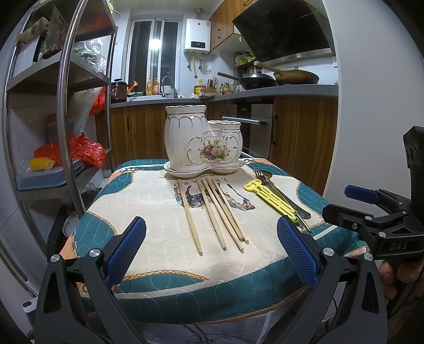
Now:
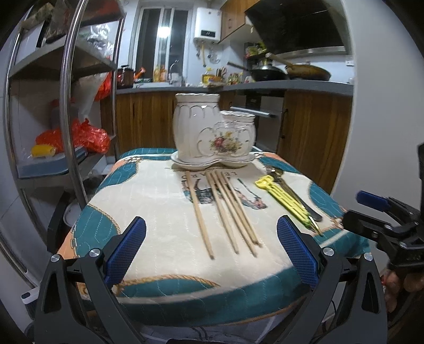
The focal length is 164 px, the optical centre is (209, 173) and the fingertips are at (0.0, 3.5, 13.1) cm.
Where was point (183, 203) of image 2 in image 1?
[175, 208]
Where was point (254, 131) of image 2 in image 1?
[241, 138]
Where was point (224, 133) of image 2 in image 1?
[212, 142]
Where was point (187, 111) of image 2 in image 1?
[176, 123]
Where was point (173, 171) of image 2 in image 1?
[166, 179]
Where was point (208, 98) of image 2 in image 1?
[196, 109]
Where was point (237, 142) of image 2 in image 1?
[225, 149]
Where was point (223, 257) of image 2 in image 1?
[211, 254]
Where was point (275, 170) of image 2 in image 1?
[264, 174]
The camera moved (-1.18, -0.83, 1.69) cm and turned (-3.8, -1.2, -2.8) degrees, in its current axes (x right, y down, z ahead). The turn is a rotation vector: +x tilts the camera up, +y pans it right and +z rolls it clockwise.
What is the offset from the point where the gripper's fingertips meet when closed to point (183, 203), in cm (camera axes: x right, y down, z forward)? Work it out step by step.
Same point in image 1: (175, 208)
Lens distortion: small
Without the rotation = (175, 208) rotated by (3.8, 1.2, 2.8) degrees = (178, 195)
Disparity in y = 195 - 203 = -8 px, too small to triangulate
Depth by eye: about 22.7 cm
Right of the camera = (x - centre x) * depth / focal length = (183 - 209) * 22.7 / 164 = -3.6 cm
Down from the camera = (y - centre y) * depth / focal length = (203 - 173) * 22.7 / 164 = 4.2 cm
Offset = (right, down, depth) - fingertips = (-3.6, 4.2, 22.7) - (0.0, 3.5, 13.1) = (-3.6, 0.7, 9.6) cm
Is that point where the fingertips would close? no
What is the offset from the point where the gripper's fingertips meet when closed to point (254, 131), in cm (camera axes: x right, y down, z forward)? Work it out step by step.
Same point in image 1: (241, 138)
Lens distortion: small
Without the rotation = (241, 138) rotated by (3.8, 1.2, 2.8) degrees = (247, 128)
Disparity in x = 247 - 254 = -7 px, too small to triangulate
Depth by eye: about 33.0 cm
Right of the camera: about 9.4 cm
Down from the camera: about -9.0 cm
Offset = (right, down, depth) - fingertips = (9.4, -9.0, 33.0) - (0.0, 3.5, 13.1) = (9.4, -12.5, 19.9) cm
Is that point where the fingertips would close? no
